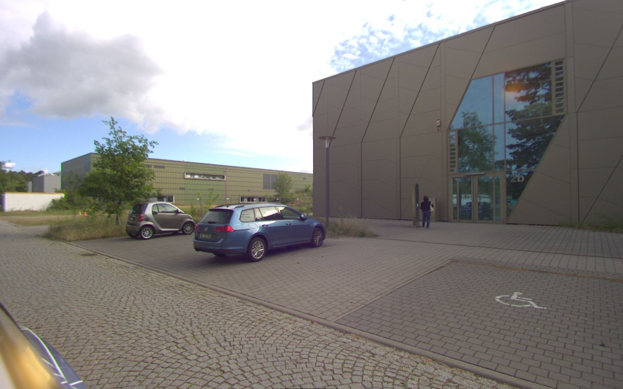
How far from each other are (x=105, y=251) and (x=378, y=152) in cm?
1546

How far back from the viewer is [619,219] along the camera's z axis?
43.1 ft

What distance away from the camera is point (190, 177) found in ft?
245

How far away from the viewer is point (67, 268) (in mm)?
7655

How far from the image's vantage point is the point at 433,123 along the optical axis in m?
18.2

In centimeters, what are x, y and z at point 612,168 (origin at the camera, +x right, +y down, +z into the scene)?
(1258, -99, 1333)

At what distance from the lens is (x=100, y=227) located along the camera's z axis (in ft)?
52.4

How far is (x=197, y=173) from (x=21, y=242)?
64.4 metres

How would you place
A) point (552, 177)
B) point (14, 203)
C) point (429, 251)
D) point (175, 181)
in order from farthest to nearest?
point (175, 181) → point (14, 203) → point (552, 177) → point (429, 251)

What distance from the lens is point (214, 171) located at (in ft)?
260

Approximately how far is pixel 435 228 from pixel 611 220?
677 cm

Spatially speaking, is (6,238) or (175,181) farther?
(175,181)

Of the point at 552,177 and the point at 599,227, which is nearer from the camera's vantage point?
the point at 599,227

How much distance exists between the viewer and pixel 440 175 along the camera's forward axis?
58.7ft

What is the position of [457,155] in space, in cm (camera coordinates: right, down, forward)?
(807, -199, 1733)

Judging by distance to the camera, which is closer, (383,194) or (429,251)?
(429,251)

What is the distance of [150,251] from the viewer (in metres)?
10.5

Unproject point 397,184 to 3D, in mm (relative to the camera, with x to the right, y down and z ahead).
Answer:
(5495, -533, 19575)

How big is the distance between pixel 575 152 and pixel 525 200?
2726 millimetres

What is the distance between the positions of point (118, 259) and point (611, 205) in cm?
1844

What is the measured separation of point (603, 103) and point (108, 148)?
2255cm

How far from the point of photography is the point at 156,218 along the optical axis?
1390cm

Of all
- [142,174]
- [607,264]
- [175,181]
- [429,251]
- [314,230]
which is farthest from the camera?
[175,181]
